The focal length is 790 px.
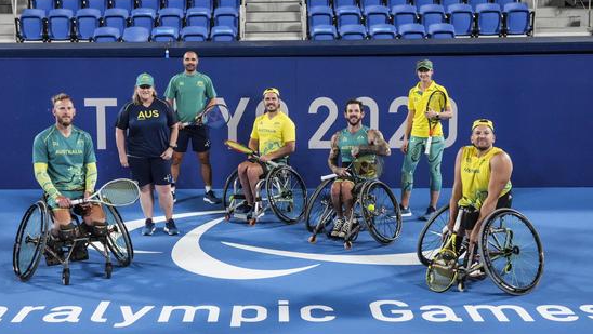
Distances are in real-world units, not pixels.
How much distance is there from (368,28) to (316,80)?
3.46m

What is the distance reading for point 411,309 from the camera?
19.4 feet

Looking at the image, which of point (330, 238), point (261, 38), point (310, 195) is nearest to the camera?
point (330, 238)

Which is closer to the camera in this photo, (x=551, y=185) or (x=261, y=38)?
(x=551, y=185)

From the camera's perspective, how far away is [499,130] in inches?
451

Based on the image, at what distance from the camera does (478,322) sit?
5.60 metres

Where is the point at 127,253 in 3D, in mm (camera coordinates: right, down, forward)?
(-1534, 784, 7141)

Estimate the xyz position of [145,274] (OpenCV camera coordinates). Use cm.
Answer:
(-133, 94, 693)

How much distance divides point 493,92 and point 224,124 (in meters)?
3.88

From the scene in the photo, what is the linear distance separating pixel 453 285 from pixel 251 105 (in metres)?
5.49

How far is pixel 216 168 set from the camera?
37.5 ft

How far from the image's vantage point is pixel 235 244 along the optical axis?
8.12 metres

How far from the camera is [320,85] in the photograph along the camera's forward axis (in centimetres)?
1134

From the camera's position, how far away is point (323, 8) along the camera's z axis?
47.8ft

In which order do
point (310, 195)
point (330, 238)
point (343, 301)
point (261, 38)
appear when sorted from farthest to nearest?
point (261, 38)
point (310, 195)
point (330, 238)
point (343, 301)

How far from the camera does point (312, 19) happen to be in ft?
47.8

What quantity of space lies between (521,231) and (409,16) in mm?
7264

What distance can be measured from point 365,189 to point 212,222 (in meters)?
2.24

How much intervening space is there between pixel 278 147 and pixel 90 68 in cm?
352

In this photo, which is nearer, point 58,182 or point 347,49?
point 58,182

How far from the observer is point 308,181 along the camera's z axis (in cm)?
1149

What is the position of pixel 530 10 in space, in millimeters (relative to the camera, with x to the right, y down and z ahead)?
(4692, -3143, 16008)
